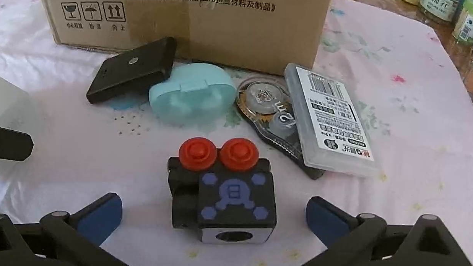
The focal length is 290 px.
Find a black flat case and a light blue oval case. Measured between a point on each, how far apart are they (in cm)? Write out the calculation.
Black flat case: pixel (132, 72), depth ≈ 19.0 cm
Light blue oval case: pixel (190, 97), depth ≈ 17.9 cm
Offset across the image ≈ 4.6 cm
Depth offset = 19.0 - 17.9 = 1.1 cm
Distance = √(offset across the image² + depth offset²) = √(4.6² + 1.1²) = 4.7 cm
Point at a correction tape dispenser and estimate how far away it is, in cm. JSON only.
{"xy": [262, 107], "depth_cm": 18.7}
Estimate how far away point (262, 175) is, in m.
0.131
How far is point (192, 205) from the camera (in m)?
0.126
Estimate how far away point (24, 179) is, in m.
0.155
